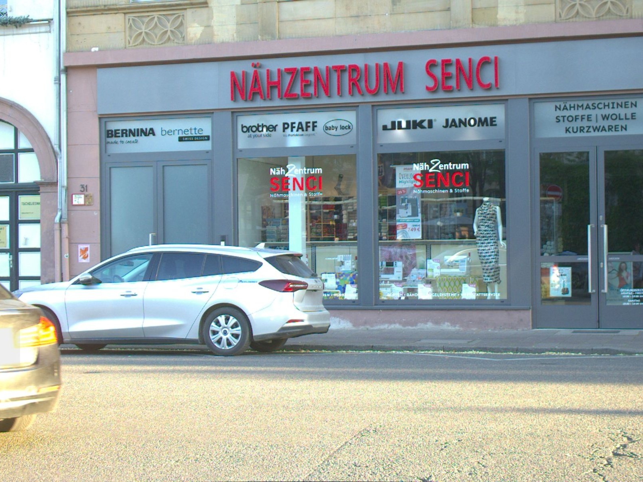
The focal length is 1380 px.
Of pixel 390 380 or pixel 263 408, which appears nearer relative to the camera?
pixel 263 408

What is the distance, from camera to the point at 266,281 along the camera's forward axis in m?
17.8

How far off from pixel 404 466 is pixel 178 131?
597 inches

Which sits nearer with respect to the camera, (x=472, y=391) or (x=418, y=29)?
(x=472, y=391)

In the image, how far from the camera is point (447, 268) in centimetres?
2268

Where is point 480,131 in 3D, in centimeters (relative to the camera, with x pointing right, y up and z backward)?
(246, 168, -2138)

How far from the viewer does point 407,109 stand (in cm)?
2160

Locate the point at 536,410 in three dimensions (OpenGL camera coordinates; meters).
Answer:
(1.73, -1.35, -11.08)

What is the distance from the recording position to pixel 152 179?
75.8 feet

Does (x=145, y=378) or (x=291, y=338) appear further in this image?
(x=291, y=338)

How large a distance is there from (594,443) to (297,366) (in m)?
6.98

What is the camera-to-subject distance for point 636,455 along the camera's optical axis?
8.93 m

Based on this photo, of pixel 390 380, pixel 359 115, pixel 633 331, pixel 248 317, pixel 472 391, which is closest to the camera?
pixel 472 391

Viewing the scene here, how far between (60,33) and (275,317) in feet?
27.5

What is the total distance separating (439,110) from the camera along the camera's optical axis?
2161cm

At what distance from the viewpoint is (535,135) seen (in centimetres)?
2099

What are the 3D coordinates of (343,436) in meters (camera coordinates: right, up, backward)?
(0.16, -1.39, -9.82)

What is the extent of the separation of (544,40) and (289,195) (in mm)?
6508

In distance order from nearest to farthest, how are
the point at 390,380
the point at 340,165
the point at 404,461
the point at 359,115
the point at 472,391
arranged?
the point at 404,461 < the point at 472,391 < the point at 390,380 < the point at 359,115 < the point at 340,165

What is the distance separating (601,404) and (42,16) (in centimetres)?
1510

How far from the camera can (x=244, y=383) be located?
13.7m

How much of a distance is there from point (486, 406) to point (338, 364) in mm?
5185

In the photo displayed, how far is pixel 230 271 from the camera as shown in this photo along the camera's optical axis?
17.8m
